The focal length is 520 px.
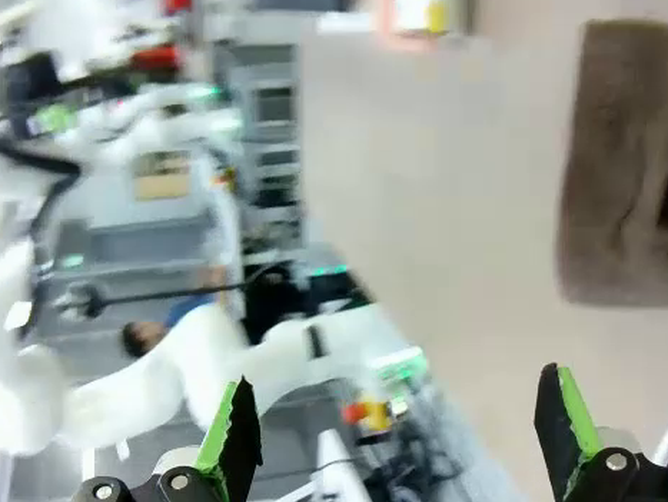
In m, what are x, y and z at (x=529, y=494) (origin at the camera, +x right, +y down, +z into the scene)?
(0.169, 0.206, 0.392)

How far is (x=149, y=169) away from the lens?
9.199 feet

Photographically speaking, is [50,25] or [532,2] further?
[50,25]

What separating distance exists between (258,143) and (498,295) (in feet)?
5.871

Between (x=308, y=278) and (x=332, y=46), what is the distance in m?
1.831

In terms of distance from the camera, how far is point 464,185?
44.1cm

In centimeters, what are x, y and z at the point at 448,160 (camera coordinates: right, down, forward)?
(10.4, -8.0, 45.9)

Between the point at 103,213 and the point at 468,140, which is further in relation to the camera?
the point at 103,213

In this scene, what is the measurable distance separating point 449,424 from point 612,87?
2.060ft

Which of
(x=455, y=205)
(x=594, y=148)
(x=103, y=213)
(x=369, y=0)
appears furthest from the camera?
(x=103, y=213)

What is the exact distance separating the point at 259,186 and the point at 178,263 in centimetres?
336.3

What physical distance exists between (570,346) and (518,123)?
6.44 inches

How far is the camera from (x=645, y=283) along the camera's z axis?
0.757ft

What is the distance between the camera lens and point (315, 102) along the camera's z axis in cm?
76.7

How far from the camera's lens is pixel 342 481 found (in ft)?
3.329

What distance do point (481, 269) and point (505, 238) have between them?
0.049 meters

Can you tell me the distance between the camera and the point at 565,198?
0.876 feet

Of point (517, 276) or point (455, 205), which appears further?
point (455, 205)

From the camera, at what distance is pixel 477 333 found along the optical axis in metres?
0.456

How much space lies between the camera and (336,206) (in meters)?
0.760

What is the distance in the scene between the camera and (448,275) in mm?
490

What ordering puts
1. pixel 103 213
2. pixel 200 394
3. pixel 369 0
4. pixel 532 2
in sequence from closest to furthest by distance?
pixel 532 2 → pixel 369 0 → pixel 200 394 → pixel 103 213

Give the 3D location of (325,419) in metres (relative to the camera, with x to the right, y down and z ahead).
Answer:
(-0.050, 1.233, 3.685)
